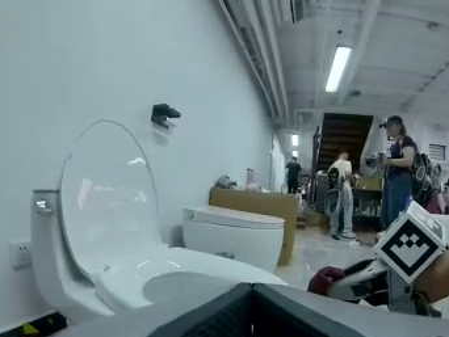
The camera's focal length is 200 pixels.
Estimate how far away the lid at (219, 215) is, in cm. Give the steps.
Actual size: about 65.9 cm
Opposite edges: (184, 211), (284, 223)
Apparent size = sqrt((284 - 184)^2 + (223 - 211)^2) = 101 px
Distance = focal length * actual size / apparent size = 200 * 65.9 / 101 = 130.5 cm
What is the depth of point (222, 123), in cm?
208.5
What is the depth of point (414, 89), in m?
3.007
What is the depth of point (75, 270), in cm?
36.8
